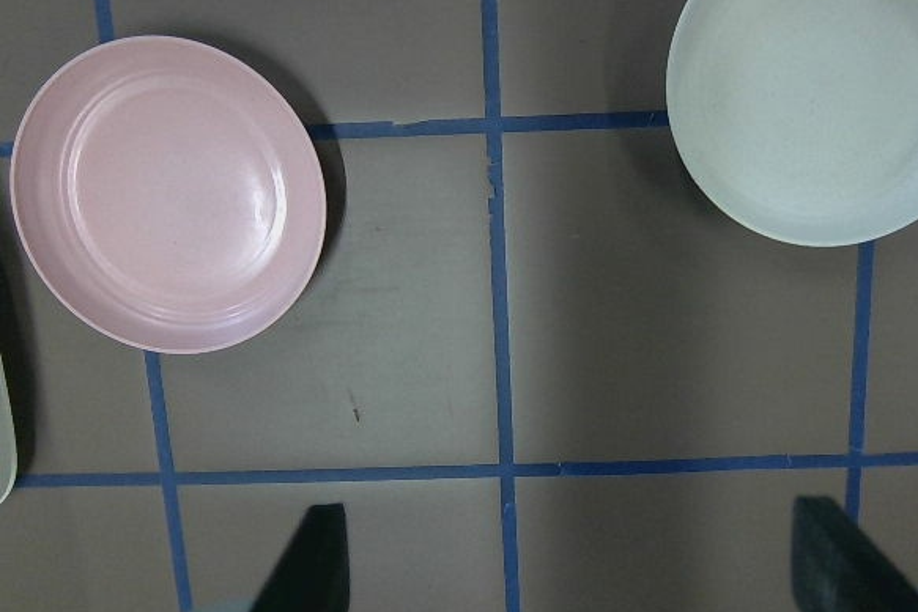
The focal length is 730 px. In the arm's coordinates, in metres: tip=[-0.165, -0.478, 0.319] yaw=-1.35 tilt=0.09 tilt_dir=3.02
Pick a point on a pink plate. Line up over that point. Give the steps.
Pink plate: pixel (169, 189)
Where the gripper would land: (541, 245)
Error right in the image ≈ -0.248 m
Error up in the image ≈ 0.040 m
Image right, in the arm's axes = (cos(yaw), sin(yaw)) = (cos(-1.35), sin(-1.35)) = (0.219, -0.976)
Image up, in the arm's axes = (-sin(yaw), cos(yaw)) = (0.976, 0.219)
Move = error right × image right + error up × image up = -0.248 × (0.219, -0.976) + 0.040 × (0.976, 0.219) = (-0.015, 0.251) m
Goal = tip + move = (-0.165, -0.478) + (-0.015, 0.251) = (-0.180, -0.227) m
Length of the move = √((-0.015)² + 0.251²) = 0.251 m
Already lined up (within 0.02 m)? 0.251 ≥ 0.02, so no
